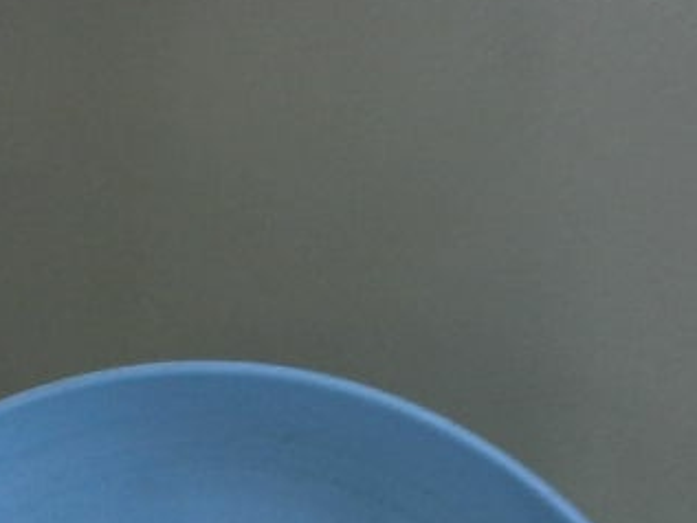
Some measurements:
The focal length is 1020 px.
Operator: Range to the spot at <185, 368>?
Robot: 21.1 centimetres.
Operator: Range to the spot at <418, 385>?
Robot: 24.2 centimetres.
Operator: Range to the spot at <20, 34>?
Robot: 25.5 centimetres.
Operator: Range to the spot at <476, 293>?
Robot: 24.7 centimetres.
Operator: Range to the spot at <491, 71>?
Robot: 25.8 centimetres.
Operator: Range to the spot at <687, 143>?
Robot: 25.6 centimetres.
